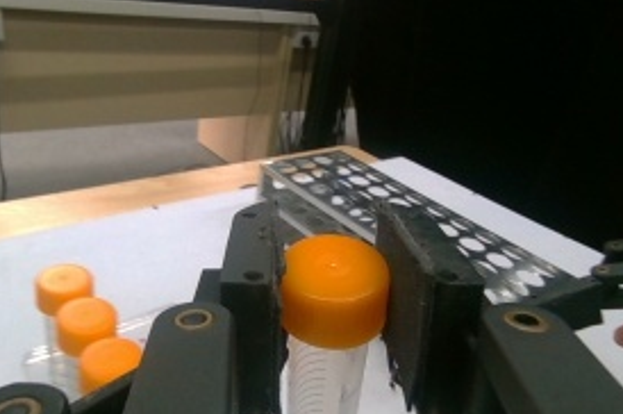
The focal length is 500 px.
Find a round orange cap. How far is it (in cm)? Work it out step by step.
Position in the image: (64, 280)
Opposite edges: (38, 297), (88, 271)
Span in pixels = √((88 − 38)² + (297 − 271)²) = 56 px
Actual span ≈ 2.0 cm
Depth = focal length × actual span / span in pixels = 500 × 2.0 / 56 = 17.9 cm
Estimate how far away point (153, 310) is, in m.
0.36
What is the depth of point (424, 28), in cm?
134.1
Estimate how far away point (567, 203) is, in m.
1.09
